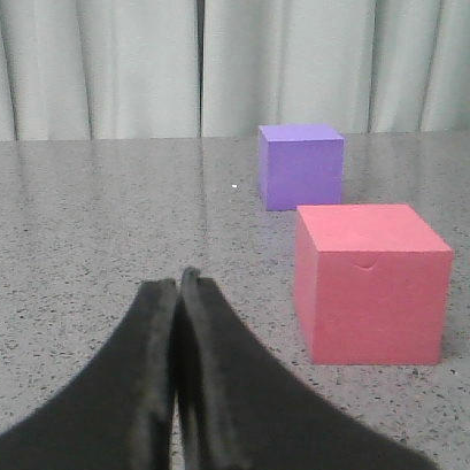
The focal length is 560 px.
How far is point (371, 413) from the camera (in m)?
0.24
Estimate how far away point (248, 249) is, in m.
0.40
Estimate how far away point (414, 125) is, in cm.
70.0
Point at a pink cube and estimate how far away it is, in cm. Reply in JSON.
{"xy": [374, 266], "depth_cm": 25.8}
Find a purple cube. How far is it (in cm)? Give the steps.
Position in the image: (302, 156)
Endpoints: (260, 167), (341, 167)
Size in the image = 341 - 260 = 81 px
True size ≈ 6.4 cm
Distance from the camera = focal length × true size / size in the image = 560 × 6.4 / 81 = 44.2 cm
